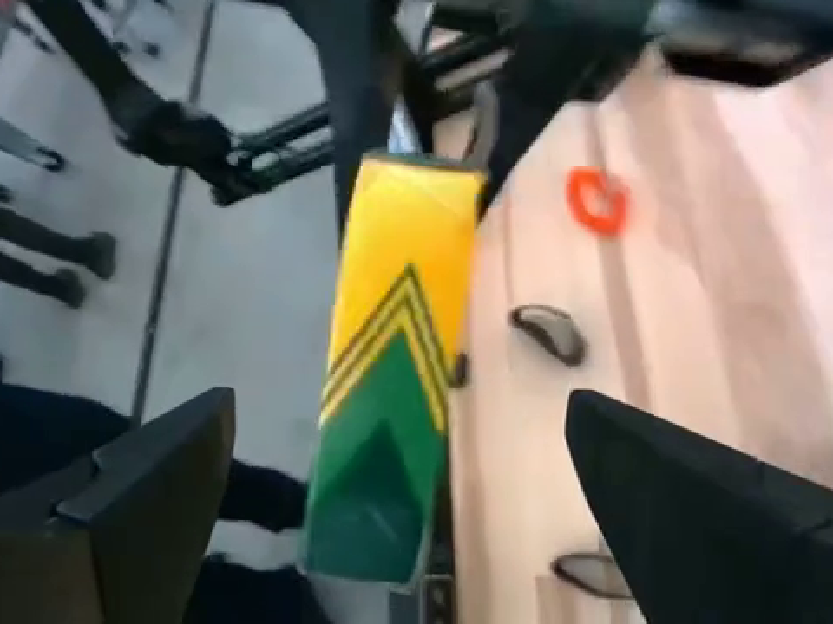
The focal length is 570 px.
> what correction lines the end effector up with the yellow-green box seen at (393, 349)? horizontal and vertical
Answer in cm.
Left 0.1 centimeters, up 0.6 centimeters
> how much further forward from fingertips to the yellow-green box seen at (393, 349)
Answer in cm.
Around 1.4 centimeters
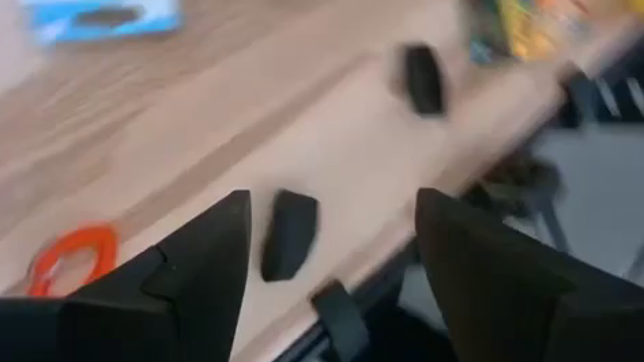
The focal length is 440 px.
> what correction lines the end effector up with the black clip seen at (289, 234)? horizontal and vertical
Answer in cm.
Left 1.6 centimeters, down 9.9 centimeters
> how much further forward from fingertips to the black clip seen at (289, 234)
Answer in cm.
Around 13.9 centimeters
